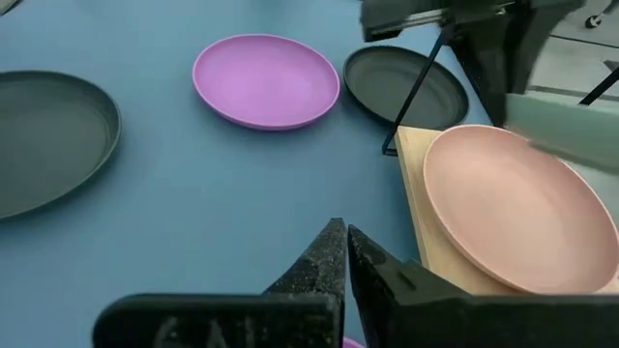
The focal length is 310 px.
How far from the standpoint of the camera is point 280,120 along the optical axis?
39.6 cm

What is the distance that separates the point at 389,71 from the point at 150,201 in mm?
384

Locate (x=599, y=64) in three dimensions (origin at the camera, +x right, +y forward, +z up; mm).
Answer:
(1928, 2072, 745)

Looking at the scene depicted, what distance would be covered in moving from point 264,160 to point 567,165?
13.15 inches

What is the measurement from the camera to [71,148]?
32.1 centimetres

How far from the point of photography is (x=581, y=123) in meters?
0.168

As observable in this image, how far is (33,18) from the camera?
1.384 ft

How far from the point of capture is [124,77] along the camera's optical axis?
0.392m

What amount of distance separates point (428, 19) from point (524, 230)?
0.233 meters

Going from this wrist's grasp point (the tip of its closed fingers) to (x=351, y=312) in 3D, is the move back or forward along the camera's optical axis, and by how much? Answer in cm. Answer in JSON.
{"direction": "forward", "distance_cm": 17.4}

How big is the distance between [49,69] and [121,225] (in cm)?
24.3

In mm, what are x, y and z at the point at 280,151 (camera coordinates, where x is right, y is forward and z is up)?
(-36, 371, 29)

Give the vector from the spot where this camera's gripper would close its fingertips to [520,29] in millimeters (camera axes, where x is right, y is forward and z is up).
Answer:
(123, 88, 112)

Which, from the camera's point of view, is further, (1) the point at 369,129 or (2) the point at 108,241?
(1) the point at 369,129

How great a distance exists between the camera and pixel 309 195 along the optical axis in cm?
34.4

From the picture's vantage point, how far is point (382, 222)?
34.0 cm

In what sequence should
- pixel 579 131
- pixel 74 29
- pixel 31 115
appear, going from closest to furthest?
1. pixel 579 131
2. pixel 31 115
3. pixel 74 29

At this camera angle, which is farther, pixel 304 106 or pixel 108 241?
pixel 304 106

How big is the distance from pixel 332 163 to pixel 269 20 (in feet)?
0.977

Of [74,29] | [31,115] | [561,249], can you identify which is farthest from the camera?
[74,29]

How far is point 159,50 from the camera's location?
0.431m

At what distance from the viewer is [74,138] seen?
32.9 cm

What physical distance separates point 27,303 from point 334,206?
276mm

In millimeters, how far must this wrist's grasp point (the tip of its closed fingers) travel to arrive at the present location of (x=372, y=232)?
233

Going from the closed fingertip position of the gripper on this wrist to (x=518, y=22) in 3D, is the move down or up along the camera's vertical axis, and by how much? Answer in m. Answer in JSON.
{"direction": "up", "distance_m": 0.116}

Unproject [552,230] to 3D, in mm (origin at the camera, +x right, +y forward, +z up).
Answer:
(244, 312, -56)

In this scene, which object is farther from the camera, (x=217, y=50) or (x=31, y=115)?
(x=217, y=50)
